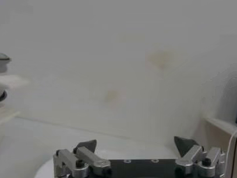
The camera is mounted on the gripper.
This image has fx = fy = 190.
* **the point at (181, 54) distance from lens:** 73.0 cm
* **the point at (36, 151) distance from lens:** 49.0 cm
* **the point at (218, 13) distance from lens:** 72.9 cm
* **the point at (61, 74) distance from lens:** 68.6 cm
